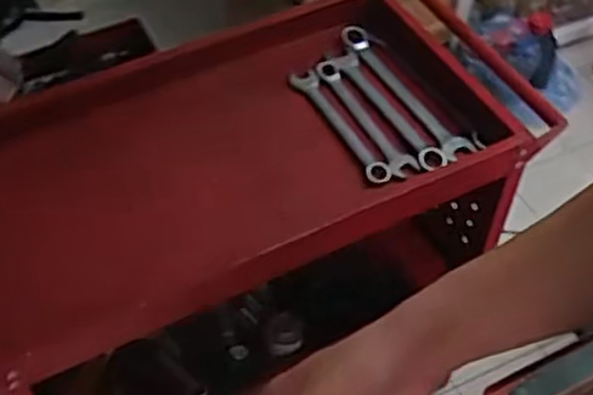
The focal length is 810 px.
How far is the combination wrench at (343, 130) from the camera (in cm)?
105.6
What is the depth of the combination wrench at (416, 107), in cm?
110.7
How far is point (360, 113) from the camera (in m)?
1.07
